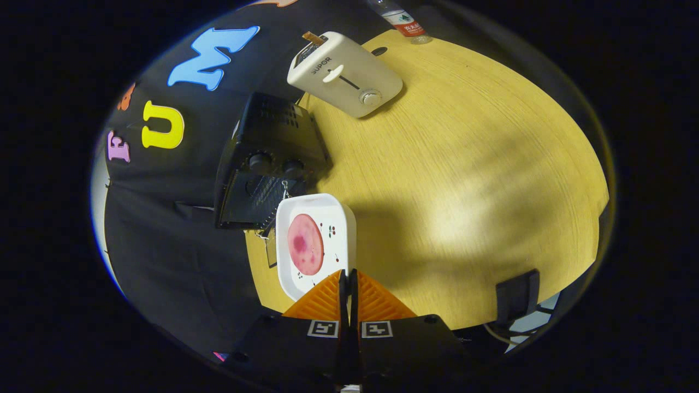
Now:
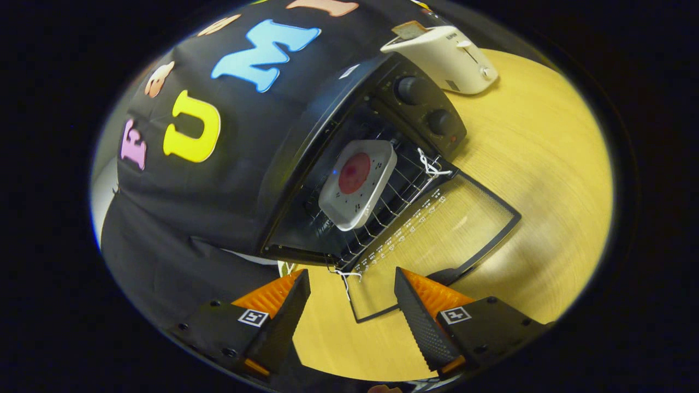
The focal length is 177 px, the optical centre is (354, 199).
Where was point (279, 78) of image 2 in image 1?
[225, 77]
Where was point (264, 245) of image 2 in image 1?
[217, 223]
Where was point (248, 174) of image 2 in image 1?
[212, 151]
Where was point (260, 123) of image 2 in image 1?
[215, 114]
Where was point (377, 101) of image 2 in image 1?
[240, 166]
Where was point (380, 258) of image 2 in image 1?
hidden
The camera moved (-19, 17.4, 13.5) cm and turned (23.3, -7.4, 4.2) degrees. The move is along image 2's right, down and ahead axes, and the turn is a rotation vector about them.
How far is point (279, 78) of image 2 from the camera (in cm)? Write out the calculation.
Same point in image 1: (225, 77)
Lens distortion: too large to triangulate
Depth by eye ≈ 41.6 cm
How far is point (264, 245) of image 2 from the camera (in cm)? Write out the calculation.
Same point in image 1: (217, 223)
Lens distortion: too large to triangulate
Depth by eye ≈ 20.7 cm
